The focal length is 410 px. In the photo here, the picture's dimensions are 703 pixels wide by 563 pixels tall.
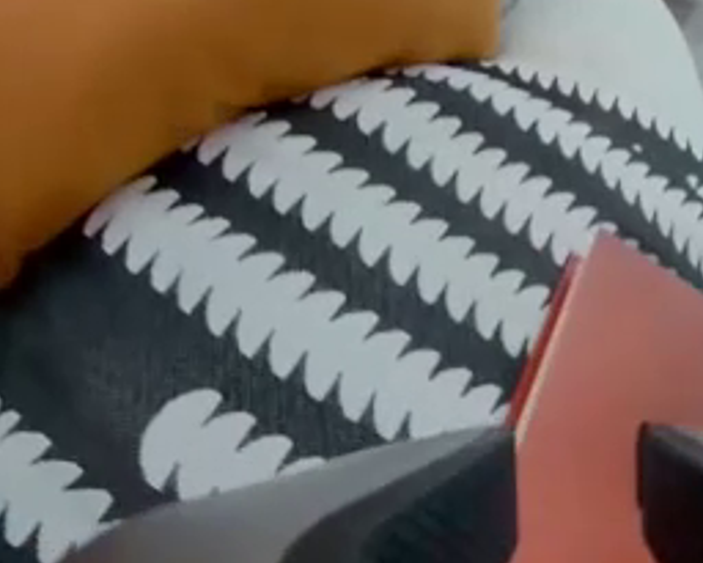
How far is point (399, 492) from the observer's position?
0.078m

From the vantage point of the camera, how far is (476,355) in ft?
0.659

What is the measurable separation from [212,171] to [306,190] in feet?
0.167

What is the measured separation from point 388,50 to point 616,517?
27.9 centimetres

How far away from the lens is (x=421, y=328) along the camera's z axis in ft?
0.673

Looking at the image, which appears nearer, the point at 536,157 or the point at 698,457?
the point at 698,457

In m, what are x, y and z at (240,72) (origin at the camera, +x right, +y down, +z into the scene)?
(-0.062, -0.099, 0.210)

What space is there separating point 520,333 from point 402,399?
0.229 feet

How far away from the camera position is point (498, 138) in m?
0.239

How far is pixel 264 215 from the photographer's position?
0.224 meters

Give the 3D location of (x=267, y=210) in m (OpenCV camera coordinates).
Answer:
(-0.043, -0.035, 0.225)

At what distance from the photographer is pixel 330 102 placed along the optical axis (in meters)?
0.248

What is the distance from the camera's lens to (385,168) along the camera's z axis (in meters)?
0.236

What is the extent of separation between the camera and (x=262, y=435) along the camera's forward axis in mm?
185

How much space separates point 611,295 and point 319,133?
0.601ft

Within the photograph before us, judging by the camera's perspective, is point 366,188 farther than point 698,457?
Yes

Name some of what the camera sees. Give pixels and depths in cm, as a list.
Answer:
- book (646, 361): 16.5 cm

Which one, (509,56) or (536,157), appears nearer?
(536,157)
